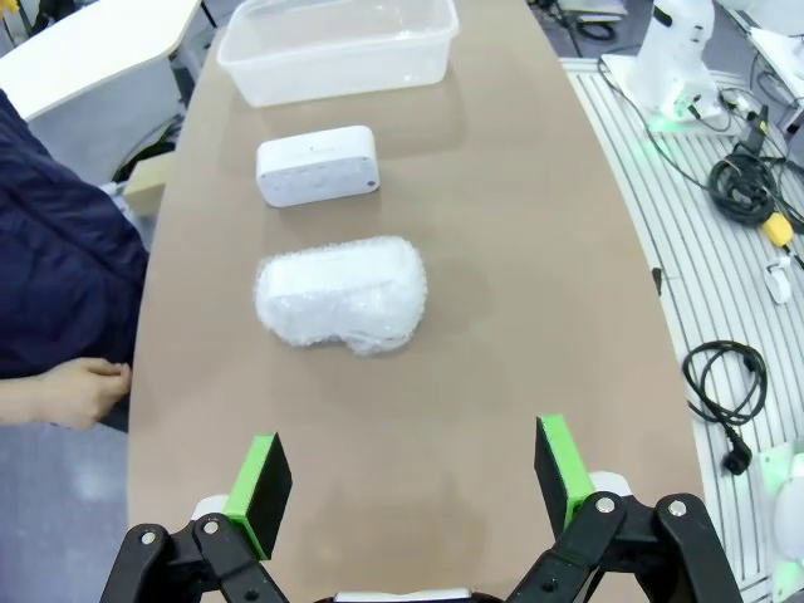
The bubble-wrapped clock located at 341,293 is roughly 0.098 meters across.
The bubble-wrapped clock located at 341,293 appears at a camera distance of 0.389 meters.
The span of the bubble-wrapped clock located at 341,293 along its longest direction is 0.155 meters.
From the viewpoint of this photo, the bare white clock located at 318,165 is 0.469 meters away.
